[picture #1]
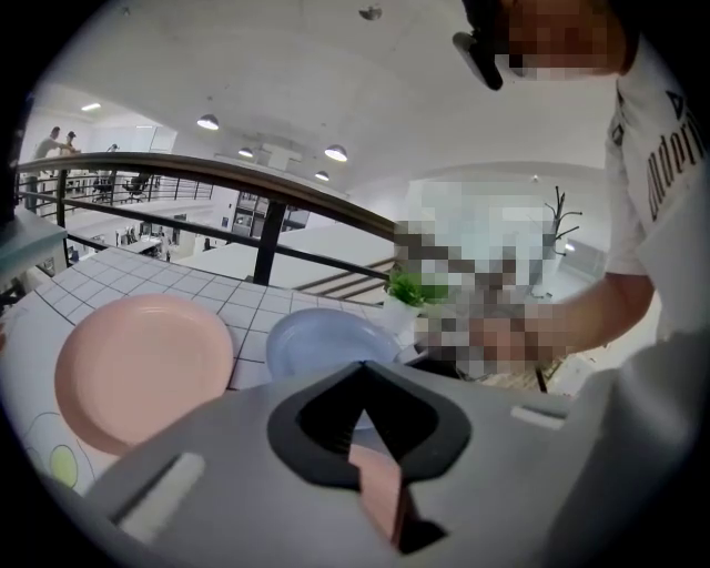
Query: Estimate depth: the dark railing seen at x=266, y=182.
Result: 44cm.
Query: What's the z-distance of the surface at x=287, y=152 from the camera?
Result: 448cm.
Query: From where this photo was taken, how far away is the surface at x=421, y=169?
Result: 238cm.
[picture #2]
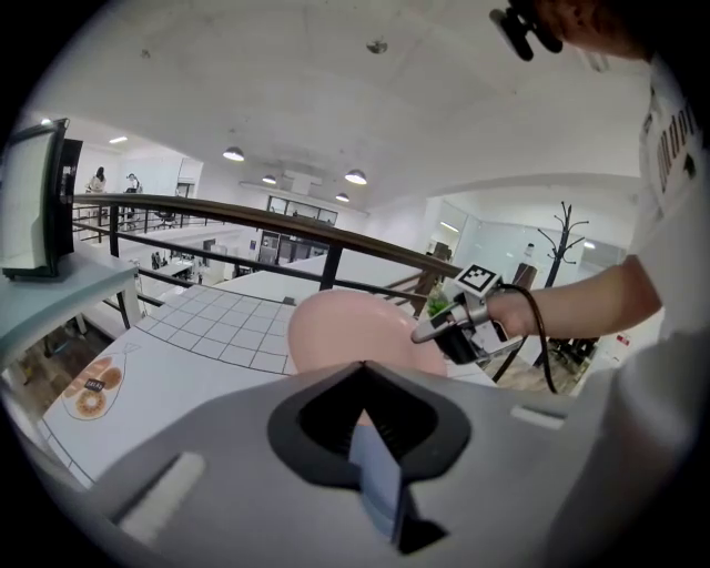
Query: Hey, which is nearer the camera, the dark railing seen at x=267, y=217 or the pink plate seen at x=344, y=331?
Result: The pink plate.
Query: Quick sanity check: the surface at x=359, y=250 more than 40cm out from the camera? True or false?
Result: True.
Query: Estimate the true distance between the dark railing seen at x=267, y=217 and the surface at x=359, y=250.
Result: 41cm.
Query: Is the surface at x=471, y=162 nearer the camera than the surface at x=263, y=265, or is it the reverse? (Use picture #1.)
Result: The surface at x=263, y=265.
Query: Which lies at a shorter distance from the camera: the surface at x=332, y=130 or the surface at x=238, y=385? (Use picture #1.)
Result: The surface at x=238, y=385.
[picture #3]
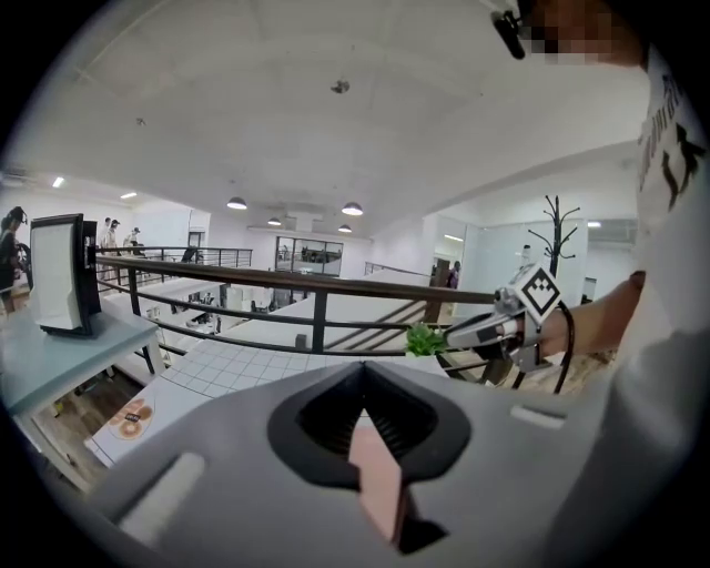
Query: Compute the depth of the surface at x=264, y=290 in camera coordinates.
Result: 690cm.
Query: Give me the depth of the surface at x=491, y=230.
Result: 312cm.
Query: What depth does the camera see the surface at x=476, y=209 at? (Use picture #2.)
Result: 297cm.
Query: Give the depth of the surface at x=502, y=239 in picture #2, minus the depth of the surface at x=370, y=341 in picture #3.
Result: 40cm.
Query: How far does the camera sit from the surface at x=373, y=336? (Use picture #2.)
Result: 30cm.
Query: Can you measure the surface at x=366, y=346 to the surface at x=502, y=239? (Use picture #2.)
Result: 418cm.
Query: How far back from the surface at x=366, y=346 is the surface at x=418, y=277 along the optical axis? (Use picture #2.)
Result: 232cm.
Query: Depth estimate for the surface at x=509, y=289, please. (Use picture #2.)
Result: 22cm.
